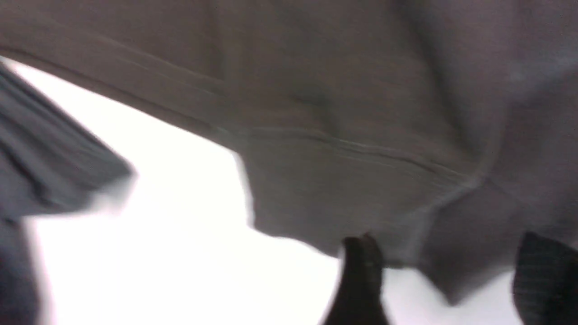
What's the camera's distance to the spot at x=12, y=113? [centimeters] approximately 21.0 centimeters
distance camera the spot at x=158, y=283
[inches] approximately 9.7 inches
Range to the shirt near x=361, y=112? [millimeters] approximately 176 millimeters
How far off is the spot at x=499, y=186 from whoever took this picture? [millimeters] approximately 166 millimeters
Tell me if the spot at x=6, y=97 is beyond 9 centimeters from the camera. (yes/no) yes
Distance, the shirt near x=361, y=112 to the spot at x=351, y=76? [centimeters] approximately 1.6 centimeters
